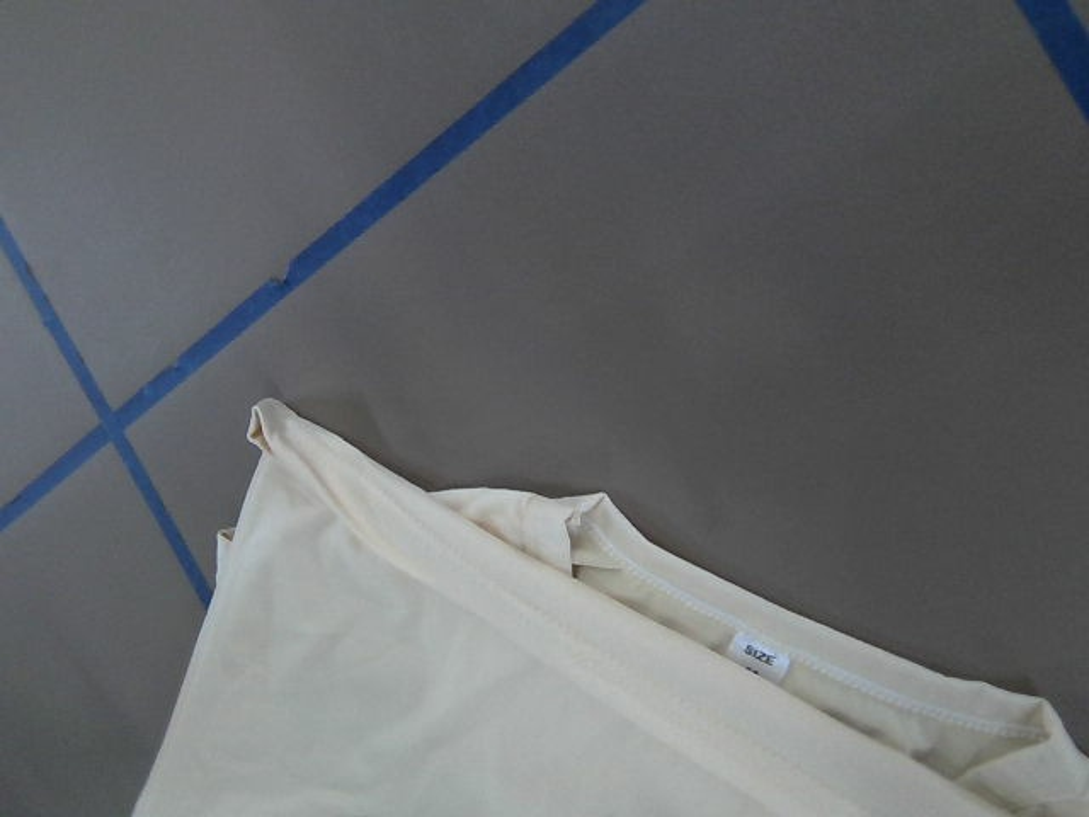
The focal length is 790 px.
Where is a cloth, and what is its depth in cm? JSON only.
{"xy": [463, 651], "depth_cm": 31.2}
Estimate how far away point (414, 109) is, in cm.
28.1
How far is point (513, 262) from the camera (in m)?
0.28
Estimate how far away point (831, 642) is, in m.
0.26
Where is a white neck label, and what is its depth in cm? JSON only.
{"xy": [761, 659], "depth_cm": 27.0}
